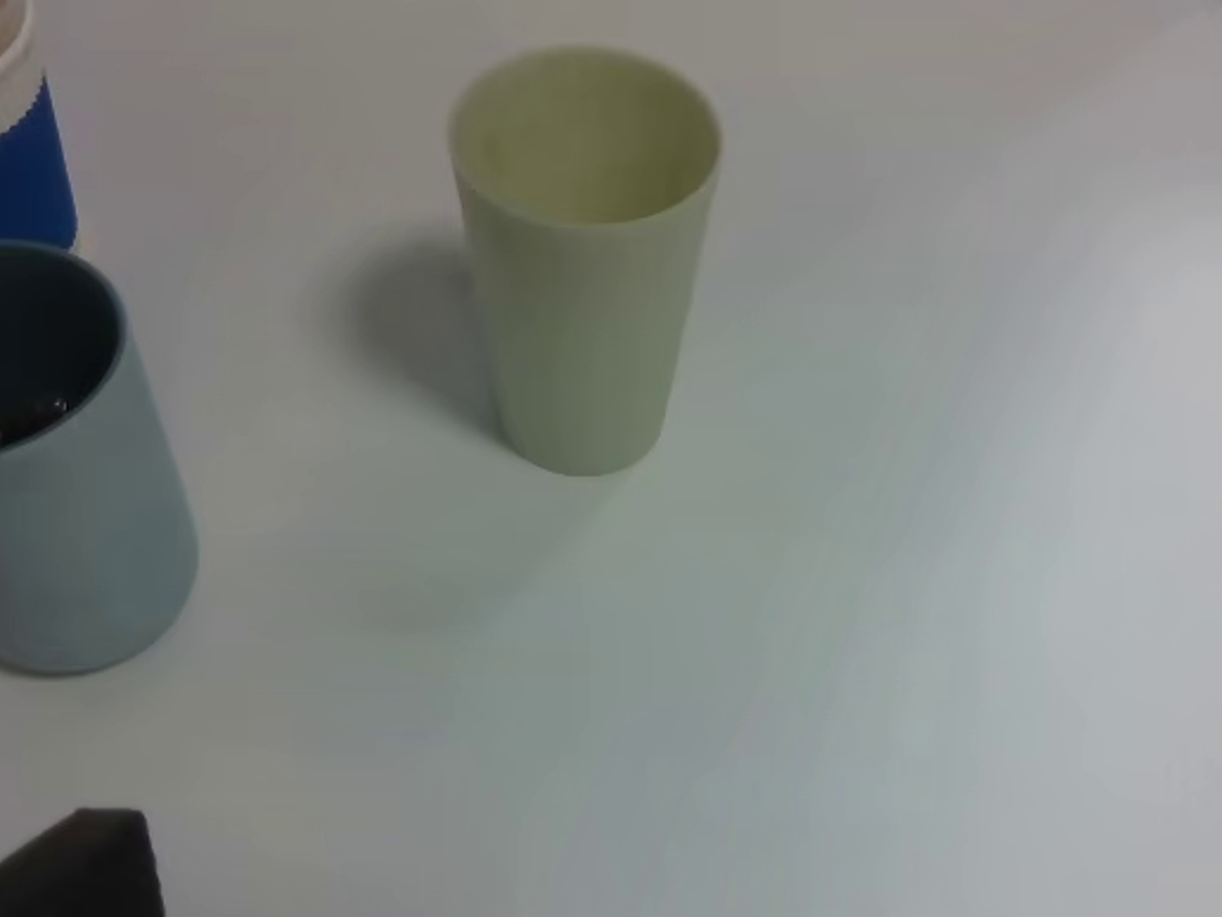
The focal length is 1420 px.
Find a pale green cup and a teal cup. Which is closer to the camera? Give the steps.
Pale green cup: at (588, 249), depth: about 35.4 cm
Teal cup: at (53, 465), depth: about 31.9 cm
Compare the depths: 31.9 < 35.4
Closer: teal cup
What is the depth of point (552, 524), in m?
0.431
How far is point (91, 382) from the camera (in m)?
0.373
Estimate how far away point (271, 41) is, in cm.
56.2
